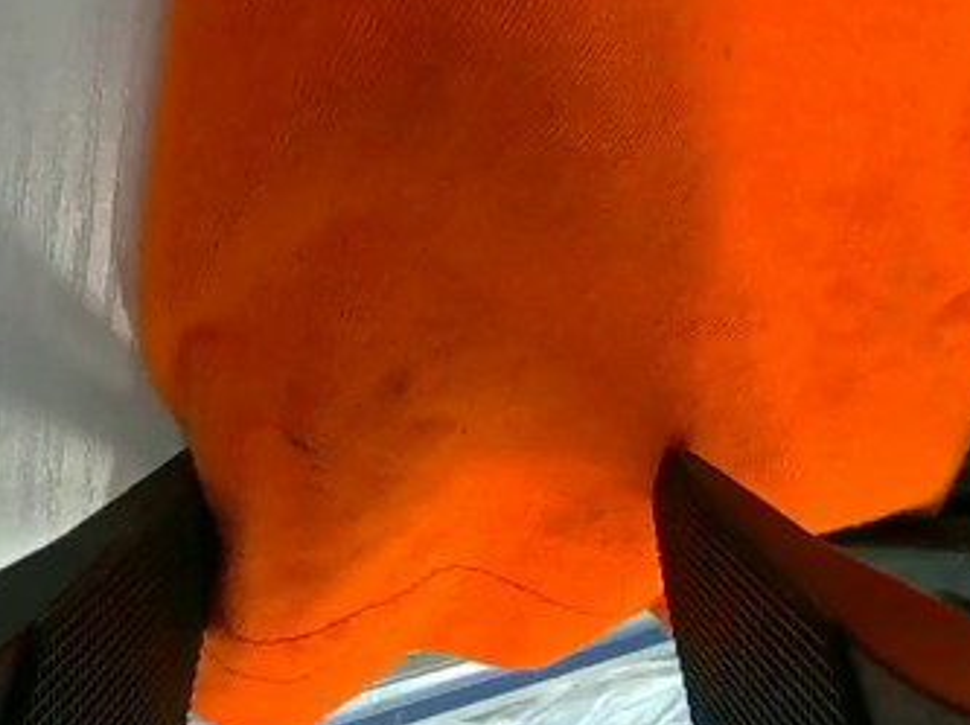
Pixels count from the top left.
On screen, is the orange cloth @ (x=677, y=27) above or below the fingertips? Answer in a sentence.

The orange cloth @ (x=677, y=27) appears above the fingertips in the image.

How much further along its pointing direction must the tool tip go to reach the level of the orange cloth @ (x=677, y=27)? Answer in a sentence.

Along the gripper's pointing direction, the orange cloth lies ahead of the fingertips by 2.0 centimeters.

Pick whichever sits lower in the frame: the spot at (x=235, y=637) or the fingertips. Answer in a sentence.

In the frame, the spot at (x=235, y=637) appears lower than the fingertips.

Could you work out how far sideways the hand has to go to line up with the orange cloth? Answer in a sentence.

Lining my fingers up with the orange cloth takes a sideways move of 2.6 centimeters to the right.

